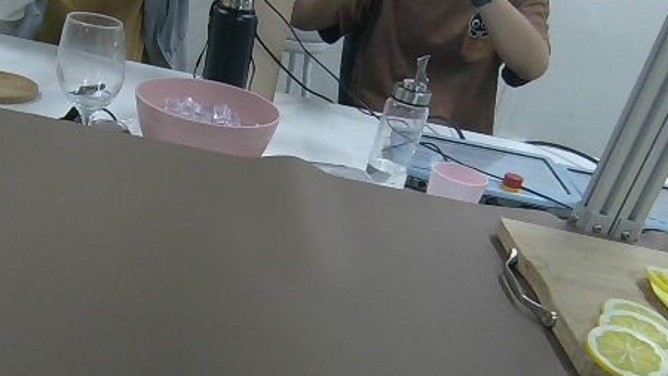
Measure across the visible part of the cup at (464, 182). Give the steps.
True size ≈ 7.1 cm
Endpoints: (429, 175), (484, 187)
Apparent size = √((484 - 429)² + (187 - 175)²) = 56 px
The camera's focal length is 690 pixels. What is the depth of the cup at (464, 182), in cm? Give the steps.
Depth = focal length × true size / apparent size = 690 × 7.1 / 56 = 87.5 cm
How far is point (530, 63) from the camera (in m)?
1.516
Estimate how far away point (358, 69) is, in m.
1.723
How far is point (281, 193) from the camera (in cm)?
67.9
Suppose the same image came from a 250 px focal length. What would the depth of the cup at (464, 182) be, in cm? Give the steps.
Depth = focal length × true size / apparent size = 250 × 7.1 / 56 = 31.7 cm
